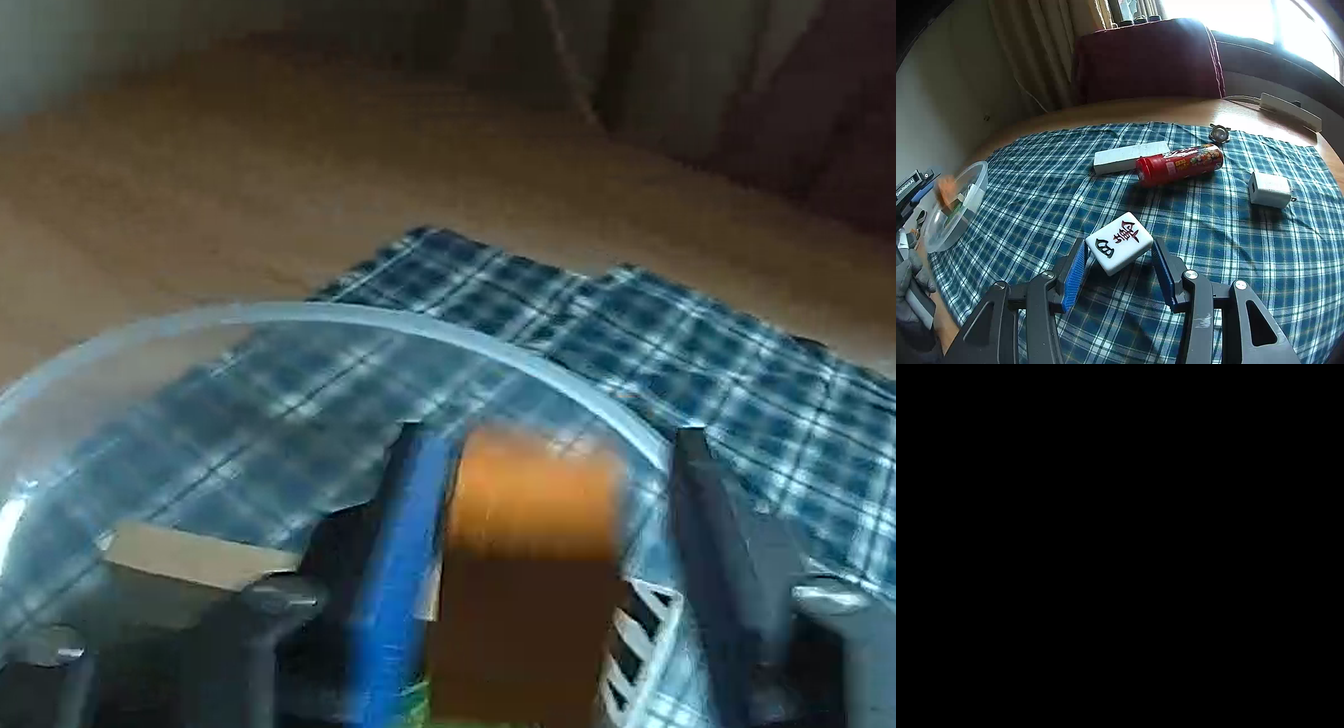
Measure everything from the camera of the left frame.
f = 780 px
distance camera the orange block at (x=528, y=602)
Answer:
approximately 106 millimeters
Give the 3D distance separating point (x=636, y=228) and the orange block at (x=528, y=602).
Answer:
approximately 343 millimeters
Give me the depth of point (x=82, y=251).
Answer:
approximately 329 millimeters
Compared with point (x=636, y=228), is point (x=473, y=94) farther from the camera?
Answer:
yep
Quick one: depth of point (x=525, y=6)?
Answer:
approximately 657 millimeters
